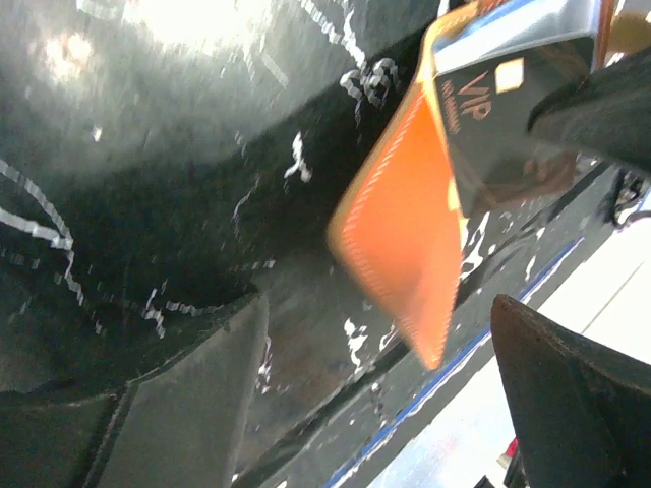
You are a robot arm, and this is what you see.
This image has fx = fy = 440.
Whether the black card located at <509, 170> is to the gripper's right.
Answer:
yes
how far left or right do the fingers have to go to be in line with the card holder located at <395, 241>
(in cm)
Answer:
right: 0.6 centimeters
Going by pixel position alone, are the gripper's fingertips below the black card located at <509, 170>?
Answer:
yes
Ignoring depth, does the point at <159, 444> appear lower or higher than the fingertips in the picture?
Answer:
lower
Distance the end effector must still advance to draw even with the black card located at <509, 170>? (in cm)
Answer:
6.5 centimeters
